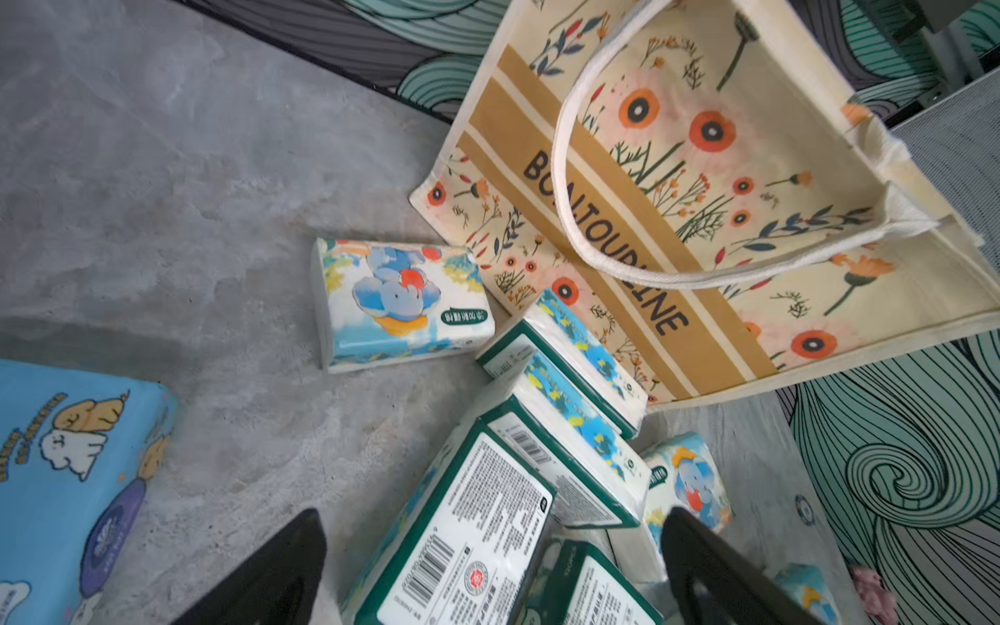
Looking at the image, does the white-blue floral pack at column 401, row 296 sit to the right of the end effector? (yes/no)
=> No.
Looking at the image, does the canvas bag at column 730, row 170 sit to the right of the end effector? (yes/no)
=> Yes.
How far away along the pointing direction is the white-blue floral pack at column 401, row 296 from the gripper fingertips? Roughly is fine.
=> Something like 20 centimeters.
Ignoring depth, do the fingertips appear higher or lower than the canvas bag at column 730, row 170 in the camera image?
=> In the camera image, the fingertips appear lower than the canvas bag at column 730, row 170.
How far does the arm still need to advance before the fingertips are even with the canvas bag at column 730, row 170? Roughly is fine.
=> 21 centimeters or so.
